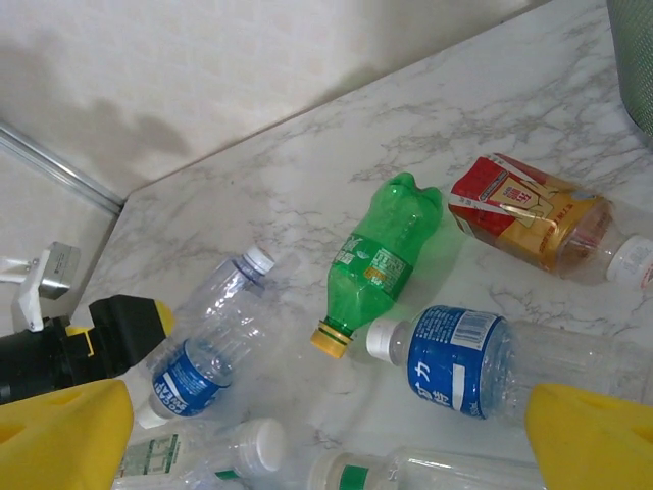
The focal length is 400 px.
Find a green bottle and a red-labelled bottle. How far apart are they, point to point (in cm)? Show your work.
Green bottle: at (383, 260), depth ≈ 31.1 cm
Red-labelled bottle: at (531, 214), depth ≈ 25.7 cm
Gap across the image ≈ 9.3 cm
Depth gap = 31.1 − 25.7 = 5.4 cm
Total distance = √(gap across the image² + depth gap²) = √(9.3² + 5.4²) = 10.8 cm
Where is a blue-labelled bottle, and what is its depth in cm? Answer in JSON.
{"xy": [469, 361], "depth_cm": 22.6}
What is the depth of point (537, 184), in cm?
26.4
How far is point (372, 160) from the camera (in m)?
0.457
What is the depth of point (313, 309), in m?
0.393
